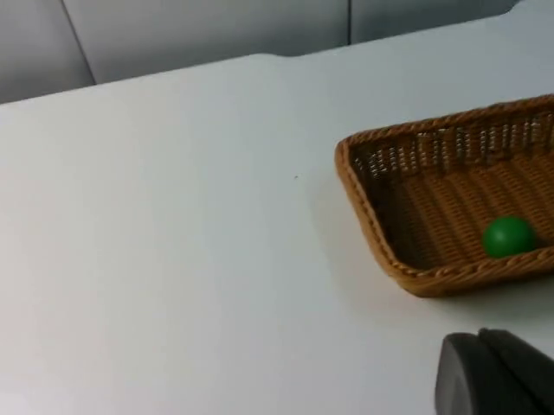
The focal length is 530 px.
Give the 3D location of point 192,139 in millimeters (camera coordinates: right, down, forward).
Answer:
(-108, -95, 653)

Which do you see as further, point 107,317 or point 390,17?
point 390,17

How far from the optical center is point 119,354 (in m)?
0.460

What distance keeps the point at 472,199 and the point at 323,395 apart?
251mm

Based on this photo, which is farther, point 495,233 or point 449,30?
point 449,30

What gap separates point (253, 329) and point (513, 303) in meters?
0.225

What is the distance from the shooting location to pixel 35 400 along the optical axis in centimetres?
43.7

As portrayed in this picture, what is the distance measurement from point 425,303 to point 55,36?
64.1cm

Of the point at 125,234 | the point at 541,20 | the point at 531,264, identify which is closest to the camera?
the point at 531,264

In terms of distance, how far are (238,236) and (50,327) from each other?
192mm

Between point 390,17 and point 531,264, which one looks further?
point 390,17

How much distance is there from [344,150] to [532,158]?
8.14 inches

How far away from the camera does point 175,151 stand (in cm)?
64.0

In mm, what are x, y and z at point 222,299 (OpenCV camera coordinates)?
(-53, 76, 488)

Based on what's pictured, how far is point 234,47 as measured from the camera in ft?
2.743

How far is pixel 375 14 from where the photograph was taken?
32.89 inches

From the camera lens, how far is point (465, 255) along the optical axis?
486mm

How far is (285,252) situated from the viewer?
519 millimetres

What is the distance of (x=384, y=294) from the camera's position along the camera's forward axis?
1.560ft

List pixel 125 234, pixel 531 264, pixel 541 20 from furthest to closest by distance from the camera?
pixel 541 20 > pixel 125 234 > pixel 531 264

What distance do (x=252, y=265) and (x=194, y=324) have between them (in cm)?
7.9

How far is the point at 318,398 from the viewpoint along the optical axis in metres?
0.417

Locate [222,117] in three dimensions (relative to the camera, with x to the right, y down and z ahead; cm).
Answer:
(-7.3, -12.7, 67.7)
